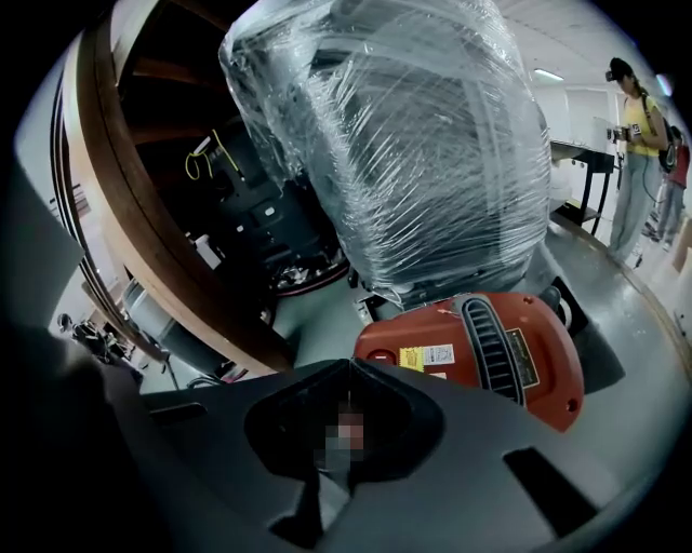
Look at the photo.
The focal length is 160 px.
- Which sits further from the lens, point [467, 151] or point [231, 189]?
a) point [231, 189]
b) point [467, 151]
- a)
- Which sits further from the lens, point [213, 309] or point [335, 243]?
a) point [213, 309]
b) point [335, 243]
- b)
- Which sits further from the lens, point [276, 269] or point [215, 331]?
a) point [276, 269]
b) point [215, 331]
- a)
- Compute the depth of point [380, 290] in camera coordinates.
a) 47.6 centimetres
b) 136.3 centimetres
c) 80.5 centimetres
- a)
- Say how far point [380, 290] is from point [215, 331].
a) 33.6 centimetres
b) 80.5 centimetres
c) 52.0 centimetres
d) 124.7 centimetres
- c)
